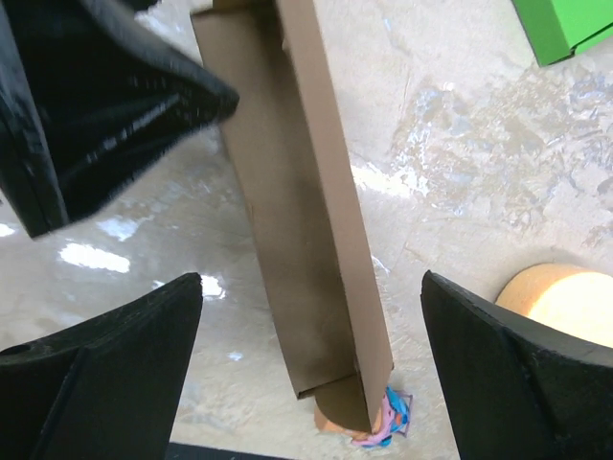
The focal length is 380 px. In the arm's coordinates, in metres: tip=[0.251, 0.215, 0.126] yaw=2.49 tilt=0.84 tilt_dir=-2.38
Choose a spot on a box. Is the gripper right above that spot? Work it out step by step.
Box: pixel (283, 138)
Spot straight below the gripper: (302, 272)
Gap right in the image ≈ -0.008 m
Gap up in the image ≈ 0.059 m
Image right, in the arm's axes = (cos(yaw), sin(yaw)) = (cos(2.49), sin(2.49)) = (-0.795, 0.606)
Image up, in the arm's axes = (-sin(yaw), cos(yaw)) = (-0.606, -0.795)
Move = gap right × image right + gap up × image up = -0.008 × (-0.795, 0.606) + 0.059 × (-0.606, -0.795) = (-0.029, -0.052) m
Goal = tip + move = (0.251, 0.215) + (-0.029, -0.052) = (0.222, 0.163) m
Distance to move = √((-0.029)² + (-0.052)²) = 0.060 m
Lined up (within 0.02 m)? 0.060 ≥ 0.02, so no
